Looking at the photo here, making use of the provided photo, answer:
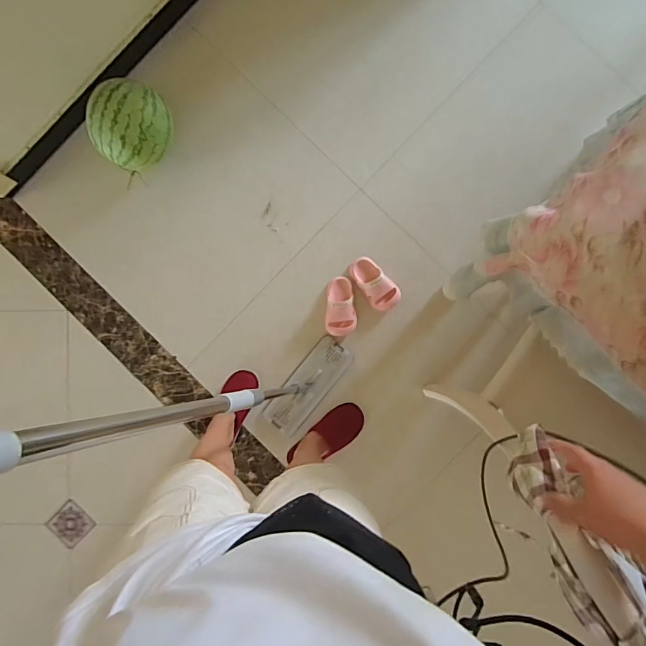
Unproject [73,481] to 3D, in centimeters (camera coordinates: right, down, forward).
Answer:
(-80.2, 50.9, 134.8)

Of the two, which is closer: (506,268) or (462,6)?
(506,268)

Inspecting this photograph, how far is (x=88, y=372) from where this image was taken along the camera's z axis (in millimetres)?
1383

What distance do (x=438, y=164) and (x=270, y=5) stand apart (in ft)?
2.669

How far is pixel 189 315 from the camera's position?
139.3 cm

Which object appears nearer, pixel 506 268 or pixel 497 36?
pixel 506 268

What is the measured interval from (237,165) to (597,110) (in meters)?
1.143

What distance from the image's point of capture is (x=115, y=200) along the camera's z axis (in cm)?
136.5

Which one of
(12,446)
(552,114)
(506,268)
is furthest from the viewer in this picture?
(552,114)

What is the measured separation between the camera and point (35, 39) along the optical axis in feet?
4.453

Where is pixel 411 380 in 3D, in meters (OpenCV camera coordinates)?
(0.280, 0.180, 1.324)

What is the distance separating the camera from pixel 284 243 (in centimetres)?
134.1

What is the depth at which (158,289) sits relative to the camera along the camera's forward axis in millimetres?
1402

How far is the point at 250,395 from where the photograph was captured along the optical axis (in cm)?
74.7

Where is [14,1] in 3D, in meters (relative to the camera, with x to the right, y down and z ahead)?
(-0.957, -0.996, 1.287)

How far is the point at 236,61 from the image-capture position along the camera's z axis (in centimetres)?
140.2

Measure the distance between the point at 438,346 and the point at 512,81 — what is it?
2.943 feet

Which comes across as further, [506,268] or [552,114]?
[552,114]

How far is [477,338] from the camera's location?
134.6 centimetres

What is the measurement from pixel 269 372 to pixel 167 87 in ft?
3.231

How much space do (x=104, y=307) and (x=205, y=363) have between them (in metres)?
0.366

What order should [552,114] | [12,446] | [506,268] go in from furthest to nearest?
[552,114], [506,268], [12,446]

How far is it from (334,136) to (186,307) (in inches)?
29.14
